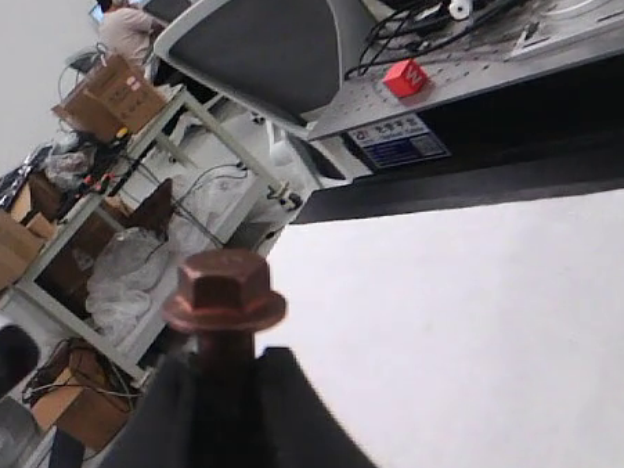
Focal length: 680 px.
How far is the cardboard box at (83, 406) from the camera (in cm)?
246.8
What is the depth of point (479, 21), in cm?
77.6
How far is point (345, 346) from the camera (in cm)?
65.5
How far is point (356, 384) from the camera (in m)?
0.60
